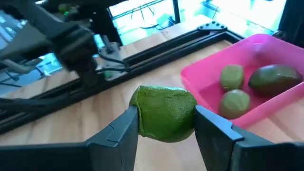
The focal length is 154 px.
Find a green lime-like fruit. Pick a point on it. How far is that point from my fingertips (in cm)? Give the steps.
Where the fingertips would meet: pixel (169, 112), depth: about 10.9 cm
Green lime-like fruit: pixel (163, 113), depth: about 9.7 cm
Ahead = object depth - fingertip depth = 9.7 - 10.9 = -1.2 cm
Right of the fingertips: about -0.5 cm
Down from the fingertips: about -0.1 cm
Straight-line distance = sqrt(ahead^2 + right^2 + down^2) = sqrt((-1.2)^2 + (-0.5)^2 + (-0.1)^2) = 1.3 cm
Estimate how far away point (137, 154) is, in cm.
25.8
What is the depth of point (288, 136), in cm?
22.2
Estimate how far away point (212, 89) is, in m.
0.310
